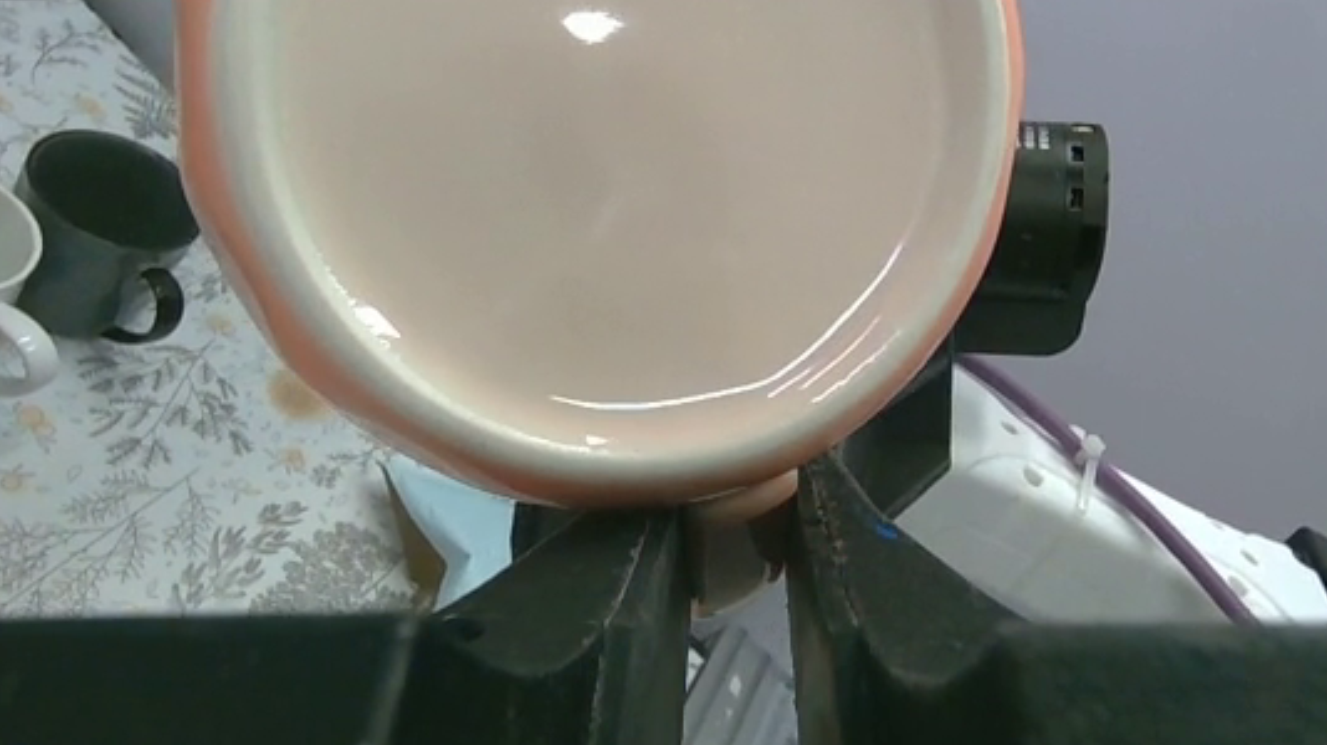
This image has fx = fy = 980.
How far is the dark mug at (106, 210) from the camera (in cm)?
57.0
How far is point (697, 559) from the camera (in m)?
0.115
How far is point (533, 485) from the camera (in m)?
0.095
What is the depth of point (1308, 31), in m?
0.561
